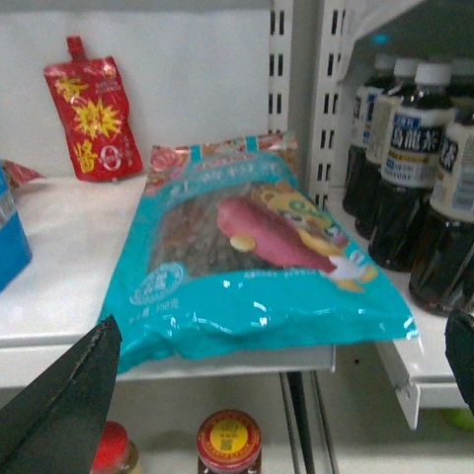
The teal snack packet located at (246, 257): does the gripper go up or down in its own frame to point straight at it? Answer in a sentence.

In gripper coordinates, the vertical direction toward the teal snack packet located at (246, 257) is down.

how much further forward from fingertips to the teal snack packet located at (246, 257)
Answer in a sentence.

The axial distance from the jaws to the teal snack packet located at (246, 257) is 17 cm.

